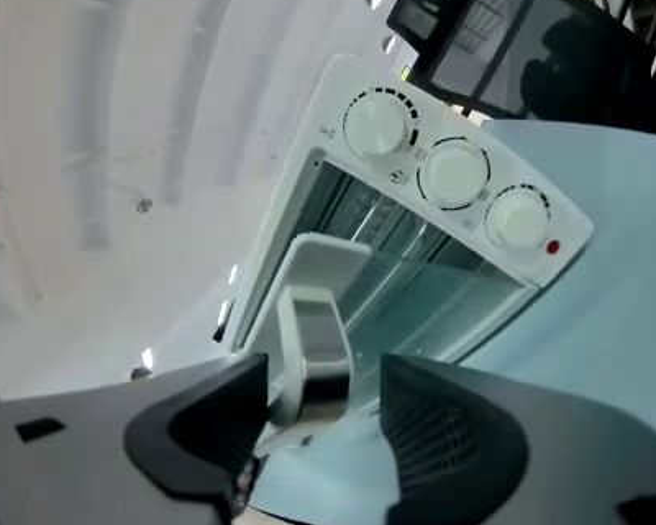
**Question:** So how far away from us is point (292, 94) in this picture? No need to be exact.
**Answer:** Point (292, 94) sits about 443 cm away.

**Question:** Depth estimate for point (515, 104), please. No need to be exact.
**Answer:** 47 cm from the camera.

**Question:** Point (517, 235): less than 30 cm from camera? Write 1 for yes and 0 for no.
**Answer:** 1

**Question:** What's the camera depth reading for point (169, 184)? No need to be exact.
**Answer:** I'd say 340 cm.

